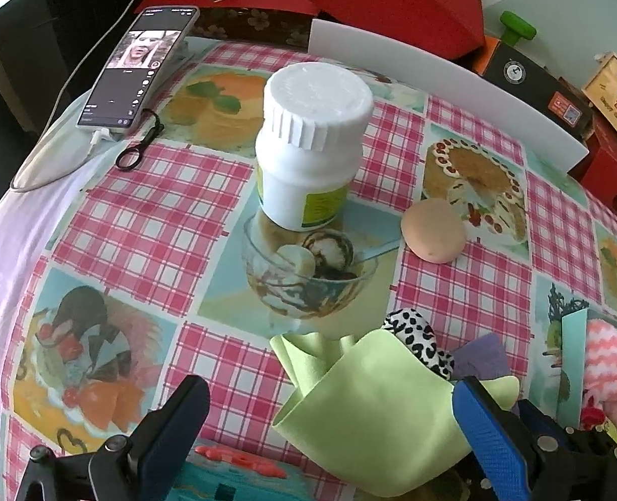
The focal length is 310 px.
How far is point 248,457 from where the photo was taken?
12.0cm

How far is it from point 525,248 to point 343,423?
0.212 metres

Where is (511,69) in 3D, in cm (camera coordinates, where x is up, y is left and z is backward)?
(22.3, -22.6, -25.7)

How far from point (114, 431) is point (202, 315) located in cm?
9.4

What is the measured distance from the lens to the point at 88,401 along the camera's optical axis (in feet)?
0.448

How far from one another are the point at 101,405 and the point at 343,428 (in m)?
0.144

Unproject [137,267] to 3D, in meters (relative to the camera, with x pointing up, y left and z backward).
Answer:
(-0.008, 0.111, -0.179)

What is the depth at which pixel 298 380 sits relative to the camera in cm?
14.4

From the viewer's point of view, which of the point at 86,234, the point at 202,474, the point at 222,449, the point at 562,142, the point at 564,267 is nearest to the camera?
the point at 202,474

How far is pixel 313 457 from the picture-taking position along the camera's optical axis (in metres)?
0.122

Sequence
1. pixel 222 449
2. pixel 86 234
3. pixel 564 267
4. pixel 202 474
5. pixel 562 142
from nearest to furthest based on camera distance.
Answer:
pixel 202 474 < pixel 222 449 < pixel 86 234 < pixel 564 267 < pixel 562 142

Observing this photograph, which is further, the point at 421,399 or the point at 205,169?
the point at 205,169

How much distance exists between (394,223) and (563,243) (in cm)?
19.2

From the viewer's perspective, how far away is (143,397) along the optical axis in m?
0.147

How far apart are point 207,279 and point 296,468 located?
0.122 m

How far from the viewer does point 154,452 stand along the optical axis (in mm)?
63

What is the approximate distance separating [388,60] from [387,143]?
0.154m

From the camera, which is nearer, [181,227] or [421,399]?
[421,399]

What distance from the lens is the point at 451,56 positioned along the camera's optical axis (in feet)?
0.929

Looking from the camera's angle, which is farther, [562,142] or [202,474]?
[562,142]

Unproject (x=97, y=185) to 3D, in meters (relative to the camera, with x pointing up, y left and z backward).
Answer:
(0.058, 0.167, -0.201)

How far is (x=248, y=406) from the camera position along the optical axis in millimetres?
153

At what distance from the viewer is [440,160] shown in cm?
24.7
